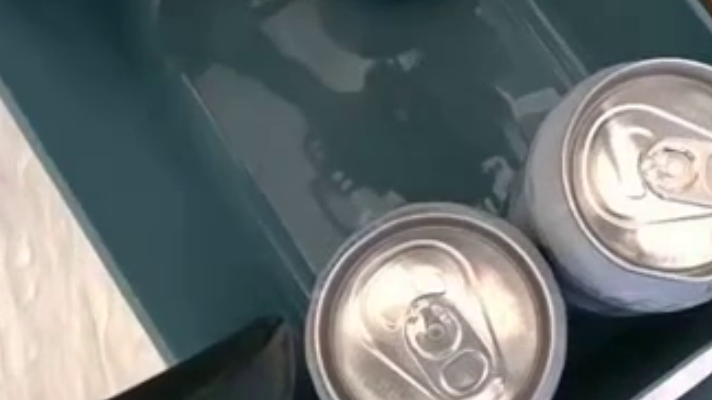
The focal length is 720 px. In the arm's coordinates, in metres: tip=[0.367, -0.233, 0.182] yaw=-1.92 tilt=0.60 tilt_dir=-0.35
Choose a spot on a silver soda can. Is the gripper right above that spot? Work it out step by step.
Silver soda can: pixel (436, 313)
Spot straight below the gripper: (507, 378)
Offset right in the picture ≈ -0.017 m
Offset up in the picture ≈ 0.015 m
Picture right, in the arm's axes = (cos(yaw), sin(yaw)) = (cos(-1.92), sin(-1.92)) = (-0.342, -0.940)
Picture up, in the arm's axes = (-sin(yaw), cos(yaw)) = (0.940, -0.342)
Move = offset right * picture right + offset up * picture up = -0.017 * (-0.342, -0.940) + 0.015 * (0.940, -0.342) = (0.020, 0.011) m
Goal = tip + move = (0.367, -0.233) + (0.020, 0.011) = (0.387, -0.222) m
Distance to move = sqrt(0.020^2 + 0.011^2) = 0.023 m
Lined up (within 0.02 m)? 0.023 >= 0.02, so no
